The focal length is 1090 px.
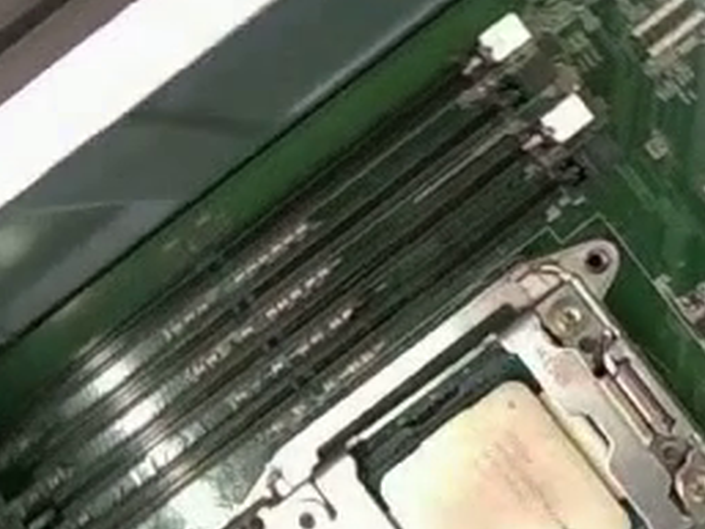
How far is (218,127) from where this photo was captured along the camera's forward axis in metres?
0.191

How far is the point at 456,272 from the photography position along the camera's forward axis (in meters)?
0.233

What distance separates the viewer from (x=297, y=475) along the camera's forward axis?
0.241 metres

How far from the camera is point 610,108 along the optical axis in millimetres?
230

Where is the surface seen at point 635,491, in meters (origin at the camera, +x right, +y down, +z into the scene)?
(0.060, 0.048, 0.229)

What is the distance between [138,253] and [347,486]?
66 millimetres

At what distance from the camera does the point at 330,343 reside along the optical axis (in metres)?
0.237

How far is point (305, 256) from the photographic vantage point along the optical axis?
0.235 metres

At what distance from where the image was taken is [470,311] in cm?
23.4

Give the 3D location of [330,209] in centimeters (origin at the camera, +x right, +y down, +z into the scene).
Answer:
(-0.4, -1.2, 23.5)

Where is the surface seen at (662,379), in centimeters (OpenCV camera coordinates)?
(6.7, 2.5, 23.2)

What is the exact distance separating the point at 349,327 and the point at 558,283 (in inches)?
1.79

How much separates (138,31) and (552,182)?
15.3 centimetres

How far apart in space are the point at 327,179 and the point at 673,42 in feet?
0.263

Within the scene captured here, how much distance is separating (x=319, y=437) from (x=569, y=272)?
0.064 meters

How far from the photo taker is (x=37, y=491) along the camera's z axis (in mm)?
245

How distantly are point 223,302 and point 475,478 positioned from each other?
65 mm

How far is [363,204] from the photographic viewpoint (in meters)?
0.234
